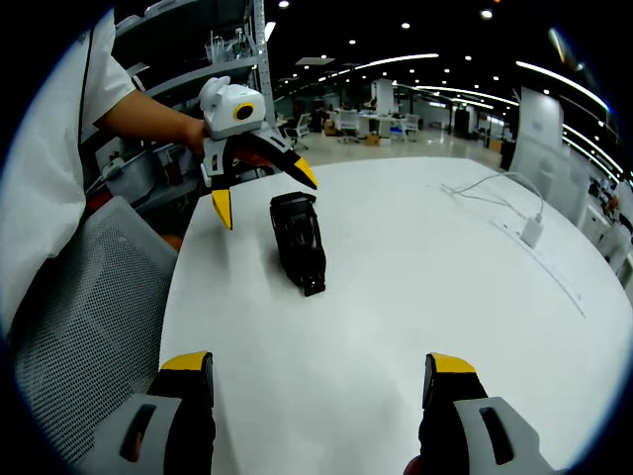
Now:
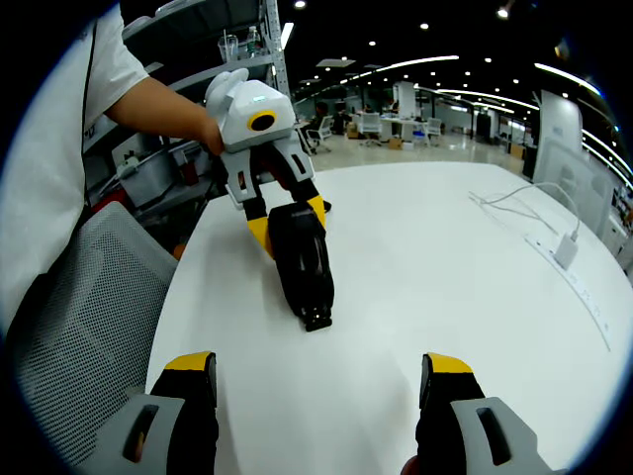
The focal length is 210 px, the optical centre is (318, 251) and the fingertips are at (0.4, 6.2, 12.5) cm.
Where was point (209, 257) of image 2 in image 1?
[208, 247]
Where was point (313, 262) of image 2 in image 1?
[309, 239]
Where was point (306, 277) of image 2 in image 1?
[305, 253]
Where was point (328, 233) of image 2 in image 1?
[318, 217]
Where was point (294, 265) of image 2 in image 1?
[295, 240]
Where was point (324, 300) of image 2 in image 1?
[318, 269]
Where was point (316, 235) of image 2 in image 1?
[311, 216]
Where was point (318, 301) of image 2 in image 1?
[313, 271]
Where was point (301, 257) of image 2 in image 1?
[301, 233]
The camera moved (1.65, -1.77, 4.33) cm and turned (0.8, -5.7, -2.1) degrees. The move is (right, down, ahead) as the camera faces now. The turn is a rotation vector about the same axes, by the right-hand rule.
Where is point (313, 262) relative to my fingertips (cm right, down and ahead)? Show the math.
Match in image 1: (309, 239)
Lens distortion: small
Without the rotation = (309, 239) rotated by (-0.8, 5.7, 2.1) degrees = (330, 242)
Parallax in y = 242 - 262 = -20 px
Pixels from centre = 242 - 251 = -9 px
Depth = (focal length * move down - pixels from centre * move ahead) / parallax = (210 * (-1.77) - (-9) * 4.33) / (-20) = (-371.7 - (-38.97)) / (-20) = -332.73 / (-20) = 16.6 cm
Right of the camera = (x - centre x) * depth / focal length = (313 - 318) * 16.6 / 210 = -0.4 cm
Down from the camera = (y - centre y) * depth / focal length = (262 - 251) * 16.6 / 210 = 0.9 cm
Offset = (right, down, depth) - fingertips = (-0.4, 0.9, 16.6) - (0.4, 6.2, 12.5) = (-0.8, -5.3, 4.1) cm
Is that point where the fingertips would close? no
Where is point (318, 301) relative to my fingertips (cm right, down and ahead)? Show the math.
Match in image 1: (313, 271)
Lens distortion: small
Without the rotation = (313, 271) rotated by (-0.8, 5.7, 2.1) degrees = (333, 274)
Parallax in y = 274 - 301 = -27 px
Pixels from centre = 274 - 251 = 23 px
Depth = (focal length * move down - pixels from centre * move ahead) / parallax = (210 * (-1.77) - 23 * 4.33) / (-27) = (-371.7 - 99.59) / (-27) = -471.29 / (-27) = 17.5 cm
Right of the camera = (x - centre x) * depth / focal length = (318 - 318) * 17.5 / 210 = 0.0 cm
Down from the camera = (y - centre y) * depth / focal length = (301 - 251) * 17.5 / 210 = 4.2 cm
Offset = (right, down, depth) - fingertips = (0.0, 4.2, 17.5) - (0.4, 6.2, 12.5) = (-0.4, -2.0, 5.0) cm
Is that point where the fingertips would close? no
